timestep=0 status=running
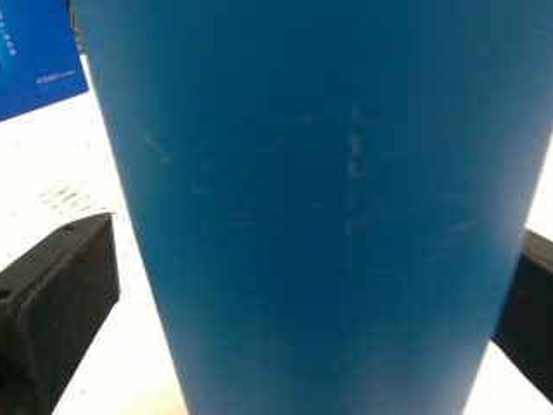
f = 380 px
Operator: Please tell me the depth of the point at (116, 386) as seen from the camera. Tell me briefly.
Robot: The scene depth at the point at (116, 386) is 142 mm.
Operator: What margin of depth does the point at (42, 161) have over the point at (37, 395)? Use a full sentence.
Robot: The point at (42, 161) is more remote from the camera than the point at (37, 395) by 241 mm.
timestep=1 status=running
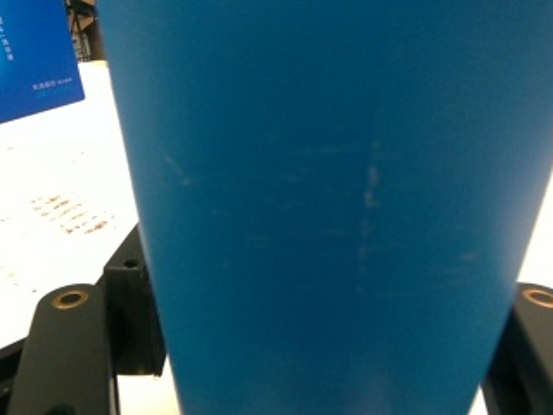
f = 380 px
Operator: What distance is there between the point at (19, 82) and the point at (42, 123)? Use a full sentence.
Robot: Between the point at (19, 82) and the point at (42, 123), the distance is 54 mm.
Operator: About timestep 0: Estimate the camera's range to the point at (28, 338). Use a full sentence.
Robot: In camera coordinates, the point at (28, 338) has a depth of 58 mm.
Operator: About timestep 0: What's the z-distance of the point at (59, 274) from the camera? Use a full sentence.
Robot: In camera coordinates, the point at (59, 274) has a depth of 68 mm.
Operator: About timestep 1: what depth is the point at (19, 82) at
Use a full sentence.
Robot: The range from the camera to the point at (19, 82) is 387 mm.
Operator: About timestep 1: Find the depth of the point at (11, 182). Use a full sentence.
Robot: Looking through the camera, the point at (11, 182) is about 277 mm away.
